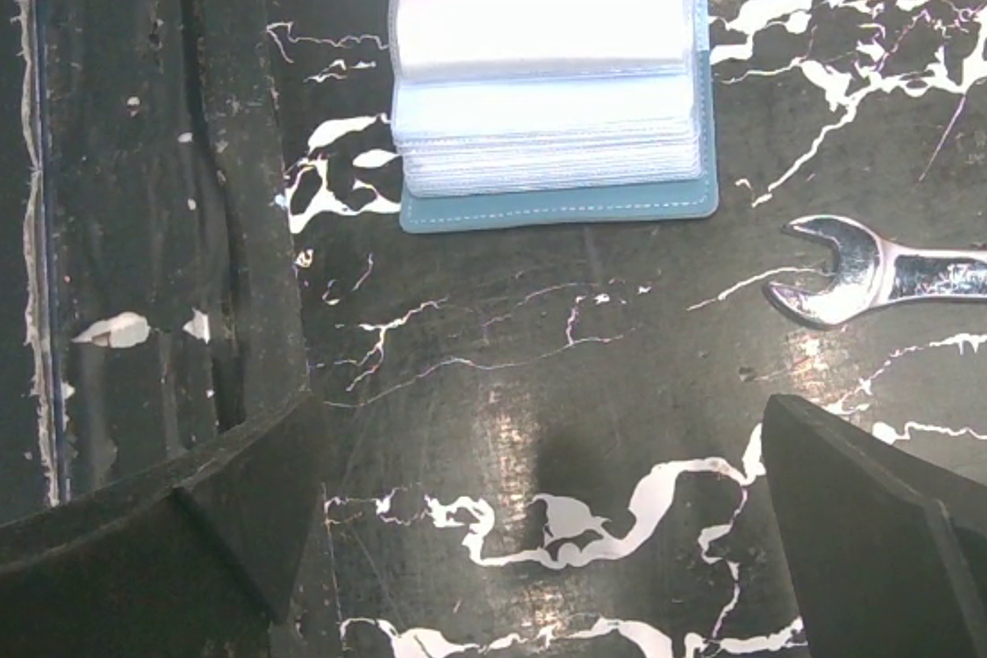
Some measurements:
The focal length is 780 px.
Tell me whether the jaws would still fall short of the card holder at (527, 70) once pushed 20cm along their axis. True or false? false
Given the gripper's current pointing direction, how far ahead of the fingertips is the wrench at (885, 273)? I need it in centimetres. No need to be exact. 7
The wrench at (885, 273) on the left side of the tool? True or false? false
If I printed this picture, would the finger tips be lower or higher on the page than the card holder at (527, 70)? lower
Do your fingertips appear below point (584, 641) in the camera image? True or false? false
